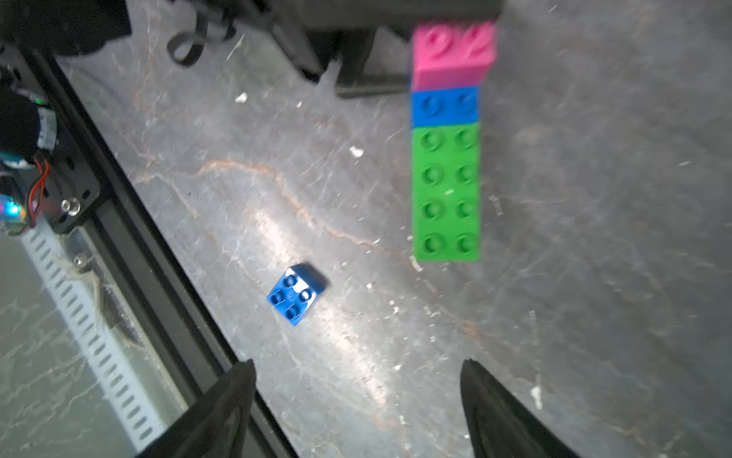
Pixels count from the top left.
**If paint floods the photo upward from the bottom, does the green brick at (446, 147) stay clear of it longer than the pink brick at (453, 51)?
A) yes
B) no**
B) no

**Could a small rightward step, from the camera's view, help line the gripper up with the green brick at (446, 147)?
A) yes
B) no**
A) yes

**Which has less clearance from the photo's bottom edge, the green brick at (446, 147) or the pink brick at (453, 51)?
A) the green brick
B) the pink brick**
A) the green brick

